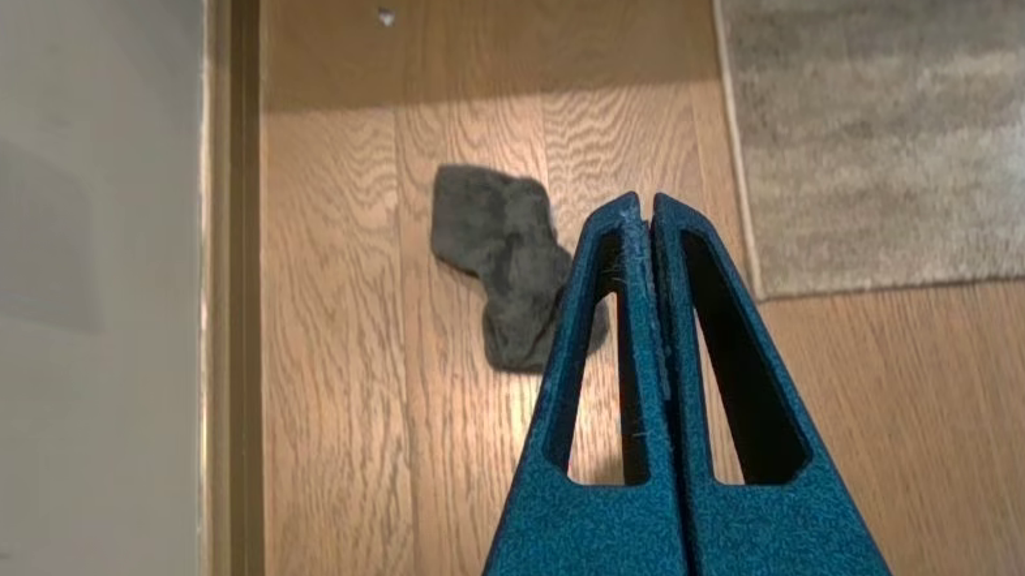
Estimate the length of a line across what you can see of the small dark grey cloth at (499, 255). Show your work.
True span ≈ 15.2 cm
Edges: (493, 367), (505, 174)
Apparent span = sqrt((505 - 493)^2 + (367 - 174)^2) = 193 px
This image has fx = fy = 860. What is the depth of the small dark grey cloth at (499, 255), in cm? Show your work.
Depth = focal length * true span / apparent span = 860 * 15.2 / 193 = 67.7 cm
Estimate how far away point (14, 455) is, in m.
0.411
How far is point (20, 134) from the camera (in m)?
0.429
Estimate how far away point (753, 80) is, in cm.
72.1
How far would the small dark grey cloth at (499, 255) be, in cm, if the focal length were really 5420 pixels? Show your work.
Depth = focal length * true span / apparent span = 5420 * 15.2 / 193 = 426.9 cm
